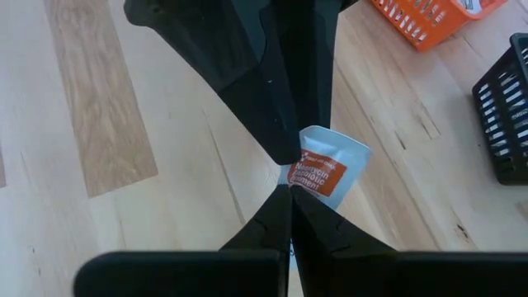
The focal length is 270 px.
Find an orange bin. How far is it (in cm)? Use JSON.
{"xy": [426, 20], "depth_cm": 21.5}
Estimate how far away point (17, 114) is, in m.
0.19
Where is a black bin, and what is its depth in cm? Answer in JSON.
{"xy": [501, 87], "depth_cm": 19.8}
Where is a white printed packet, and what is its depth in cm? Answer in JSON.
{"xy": [327, 170], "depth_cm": 10.5}
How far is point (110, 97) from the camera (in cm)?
19.9
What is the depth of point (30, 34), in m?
0.21
